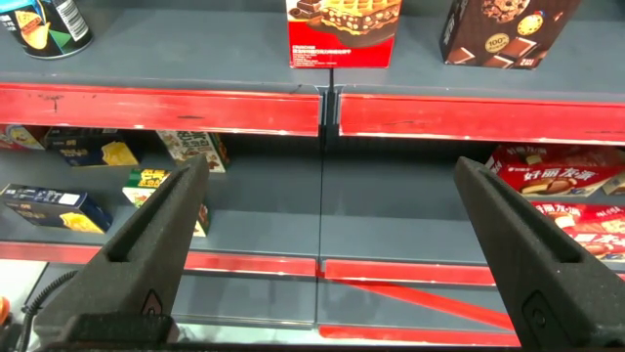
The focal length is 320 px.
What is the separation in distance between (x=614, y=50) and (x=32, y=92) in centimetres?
60.9

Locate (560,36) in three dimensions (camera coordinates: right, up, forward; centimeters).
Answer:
(28.0, 15.5, 35.5)

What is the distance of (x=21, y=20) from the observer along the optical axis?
11.76 inches

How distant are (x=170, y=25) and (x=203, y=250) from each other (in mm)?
387

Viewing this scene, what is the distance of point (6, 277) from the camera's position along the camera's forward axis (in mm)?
1022

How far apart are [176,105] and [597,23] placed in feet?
1.591

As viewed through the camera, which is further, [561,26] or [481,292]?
[481,292]

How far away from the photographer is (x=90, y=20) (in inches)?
14.77

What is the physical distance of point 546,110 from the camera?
0.312 m

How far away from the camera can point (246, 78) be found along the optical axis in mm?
314

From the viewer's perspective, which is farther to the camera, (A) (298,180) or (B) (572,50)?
(A) (298,180)

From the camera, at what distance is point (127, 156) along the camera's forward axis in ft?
2.384

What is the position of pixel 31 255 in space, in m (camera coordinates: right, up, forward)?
(-0.587, -0.171, 0.655)

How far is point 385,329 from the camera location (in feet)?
2.843

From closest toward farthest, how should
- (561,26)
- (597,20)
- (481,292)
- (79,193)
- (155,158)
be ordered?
(561,26)
(597,20)
(79,193)
(155,158)
(481,292)

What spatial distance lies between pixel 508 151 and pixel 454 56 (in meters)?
0.410

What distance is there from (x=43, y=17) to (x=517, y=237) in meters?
0.417

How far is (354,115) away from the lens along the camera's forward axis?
0.328 meters

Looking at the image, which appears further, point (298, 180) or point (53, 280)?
point (53, 280)

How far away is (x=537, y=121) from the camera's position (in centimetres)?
32.1

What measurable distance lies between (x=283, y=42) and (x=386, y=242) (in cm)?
41.1

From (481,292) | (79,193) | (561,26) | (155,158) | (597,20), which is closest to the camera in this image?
(561,26)

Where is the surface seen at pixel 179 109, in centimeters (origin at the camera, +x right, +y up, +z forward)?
(-13.7, 6.7, 32.6)
